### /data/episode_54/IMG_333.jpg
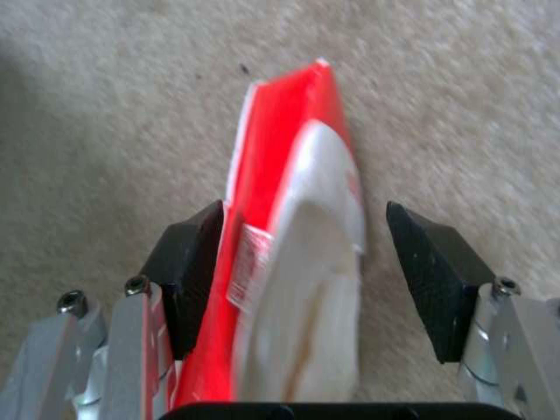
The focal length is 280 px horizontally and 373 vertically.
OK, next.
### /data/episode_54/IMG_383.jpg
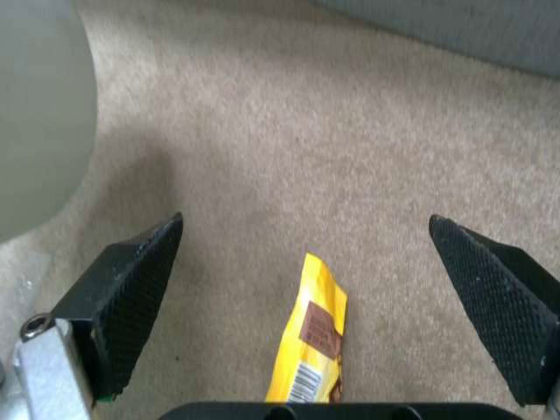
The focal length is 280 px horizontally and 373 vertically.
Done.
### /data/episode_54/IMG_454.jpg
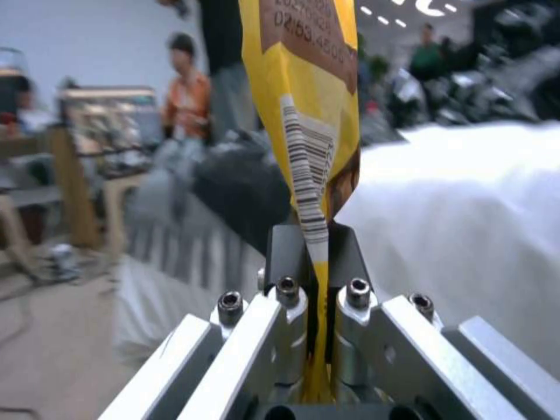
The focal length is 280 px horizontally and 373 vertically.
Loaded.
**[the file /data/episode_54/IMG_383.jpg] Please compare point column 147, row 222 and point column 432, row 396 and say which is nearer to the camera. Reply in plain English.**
Point column 432, row 396, I think.

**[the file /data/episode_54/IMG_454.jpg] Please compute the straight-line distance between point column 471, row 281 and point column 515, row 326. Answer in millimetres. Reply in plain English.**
approx 36 millimeters

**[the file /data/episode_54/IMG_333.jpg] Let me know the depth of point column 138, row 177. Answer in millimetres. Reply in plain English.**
The depth is 213 millimeters.

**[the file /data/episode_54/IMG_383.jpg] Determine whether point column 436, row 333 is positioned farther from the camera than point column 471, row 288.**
Yep.

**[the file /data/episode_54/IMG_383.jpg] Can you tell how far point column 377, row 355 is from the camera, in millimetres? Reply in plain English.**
267 millimeters or so.

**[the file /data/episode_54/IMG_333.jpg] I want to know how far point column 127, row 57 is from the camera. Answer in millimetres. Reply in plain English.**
The depth is 228 millimeters.

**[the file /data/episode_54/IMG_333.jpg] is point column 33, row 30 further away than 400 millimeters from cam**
Nope.

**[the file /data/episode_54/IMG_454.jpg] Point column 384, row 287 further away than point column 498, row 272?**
Yep.

